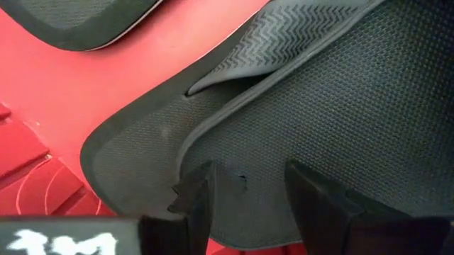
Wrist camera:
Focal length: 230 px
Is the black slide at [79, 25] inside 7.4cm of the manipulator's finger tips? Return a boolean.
False
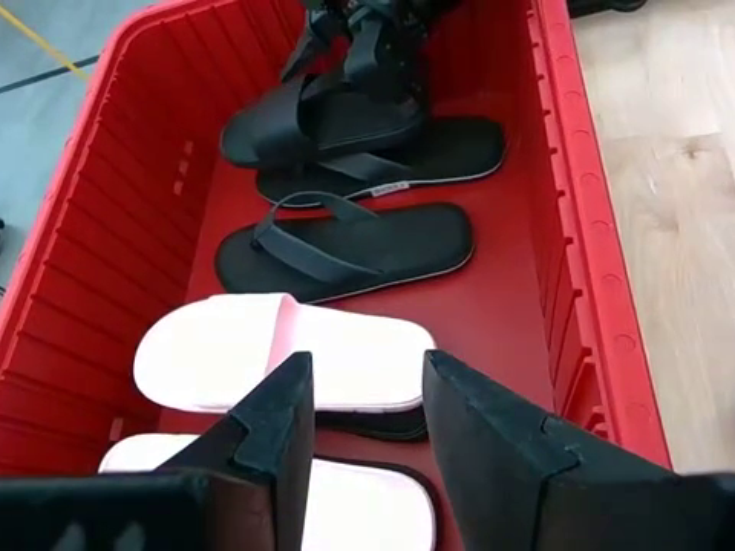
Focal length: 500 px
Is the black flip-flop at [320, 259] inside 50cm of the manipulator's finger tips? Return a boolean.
True
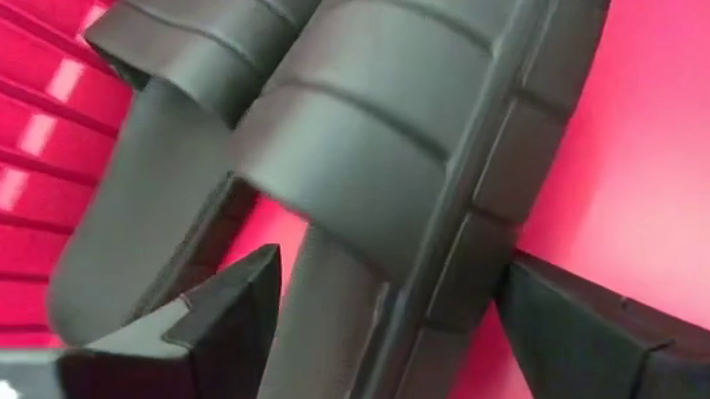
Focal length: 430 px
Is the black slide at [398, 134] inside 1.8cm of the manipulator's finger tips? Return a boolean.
False
